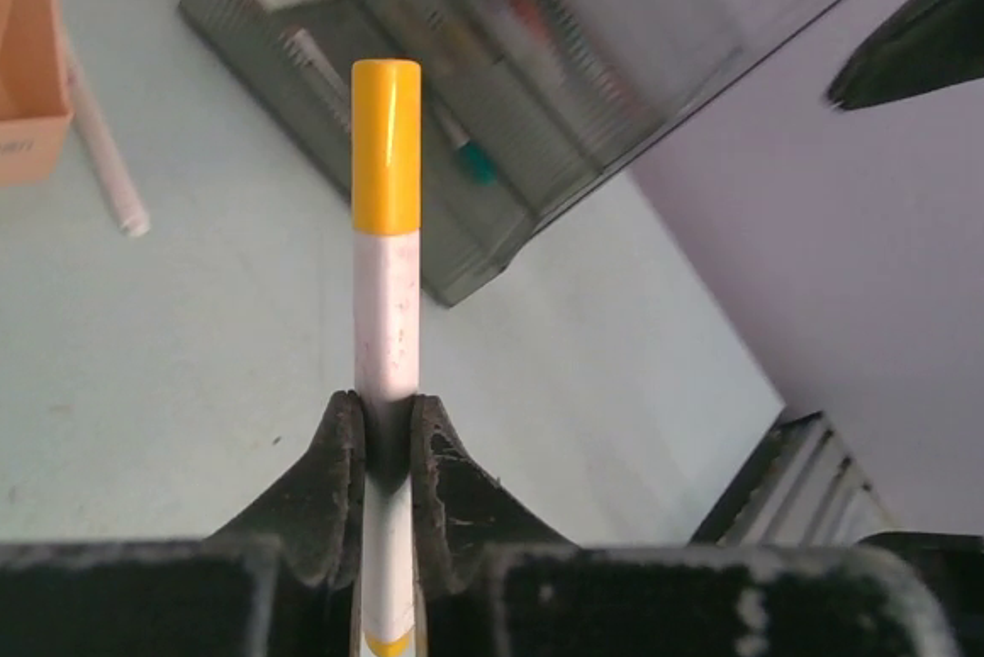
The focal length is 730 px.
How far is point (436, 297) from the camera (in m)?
0.441
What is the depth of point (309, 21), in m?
0.490
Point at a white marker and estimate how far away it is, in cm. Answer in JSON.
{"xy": [384, 77], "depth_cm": 12.5}
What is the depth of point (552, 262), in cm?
54.3
